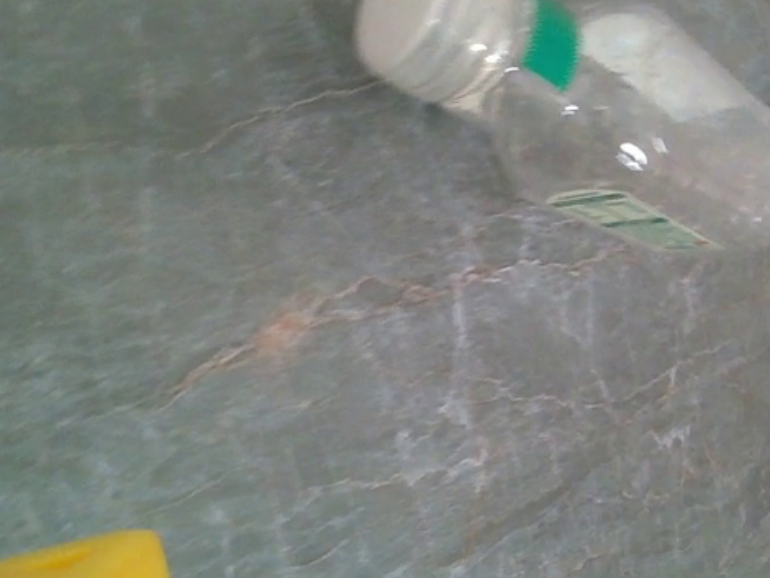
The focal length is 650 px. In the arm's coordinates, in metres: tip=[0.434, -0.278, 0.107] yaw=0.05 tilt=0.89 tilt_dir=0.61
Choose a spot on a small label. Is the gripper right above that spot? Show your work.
Small label: at (616, 212)
Spot straight below the gripper: (218, 446)
Offset right in the picture ≈ 0.121 m
Offset up in the picture ≈ 0.062 m
Picture right, in the arm's axes = (cos(yaw), sin(yaw)) = (cos(0.05), sin(0.05)) = (0.999, 0.050)
Picture up, in the arm's axes = (-sin(yaw), cos(yaw)) = (-0.050, 0.999)
Move = offset right * picture right + offset up * picture up = 0.121 * (0.999, 0.050) + 0.062 * (-0.050, 0.999) = (0.118, 0.068) m
New position = tip + move = (0.434, -0.278) + (0.118, 0.068) = (0.552, -0.210) m
Distance to move = sqrt(0.118^2 + 0.068^2) = 0.136 m
Lined up (within 0.02 m)? 0.136 >= 0.02, so no
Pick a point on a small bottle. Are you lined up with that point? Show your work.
Small bottle: at (620, 126)
Spot straight below the gripper: (218, 446)
Offset right in the picture ≈ 0.097 m
Offset up in the picture ≈ 0.084 m
Picture right, in the arm's axes = (cos(yaw), sin(yaw)) = (cos(0.05), sin(0.05)) = (0.999, 0.050)
Picture up, in the arm's axes = (-sin(yaw), cos(yaw)) = (-0.050, 0.999)
Move = offset right * picture right + offset up * picture up = 0.097 * (0.999, 0.050) + 0.084 * (-0.050, 0.999) = (0.093, 0.089) m
New position = tip + move = (0.434, -0.278) + (0.093, 0.089) = (0.527, -0.189) m
Distance to move = sqrt(0.093^2 + 0.089^2) = 0.129 m
Lined up (within 0.02 m)? 0.129 >= 0.02, so no
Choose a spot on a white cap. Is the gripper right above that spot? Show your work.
White cap: at (438, 10)
Spot straight below the gripper: (218, 446)
Offset right in the picture ≈ 0.034 m
Offset up in the picture ≈ 0.101 m
Picture right, in the arm's axes = (cos(yaw), sin(yaw)) = (cos(0.05), sin(0.05)) = (0.999, 0.050)
Picture up, in the arm's axes = (-sin(yaw), cos(yaw)) = (-0.050, 0.999)
Move = offset right * picture right + offset up * picture up = 0.034 * (0.999, 0.050) + 0.101 * (-0.050, 0.999) = (0.029, 0.103) m
New position = tip + move = (0.434, -0.278) + (0.029, 0.103) = (0.463, -0.175) m
Distance to move = sqrt(0.029^2 + 0.103^2) = 0.107 m
Lined up (within 0.02 m)? 0.107 >= 0.02, so no
